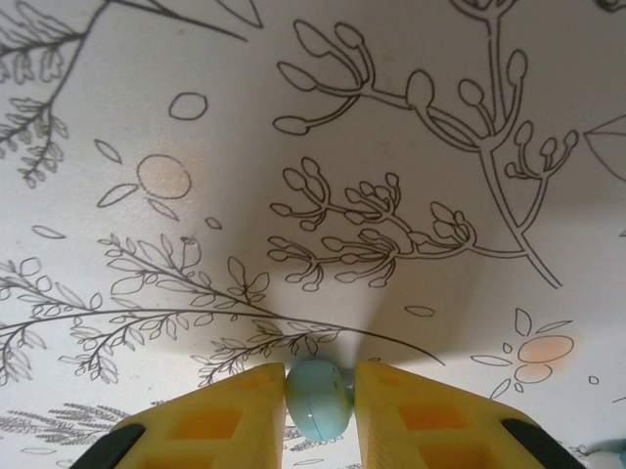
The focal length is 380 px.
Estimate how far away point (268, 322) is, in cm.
8.7
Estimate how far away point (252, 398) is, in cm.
7.2
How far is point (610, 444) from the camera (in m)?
0.120
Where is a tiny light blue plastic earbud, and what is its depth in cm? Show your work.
Position in the image: (319, 396)
Endpoints: (319, 358), (319, 441)
Size in pixels = 441 − 358 = 83 px
Real size ≈ 2.1 cm
Distance from the camera = focal length × real size / size in pixels = 380 × 2.1 / 83 = 9.6 cm
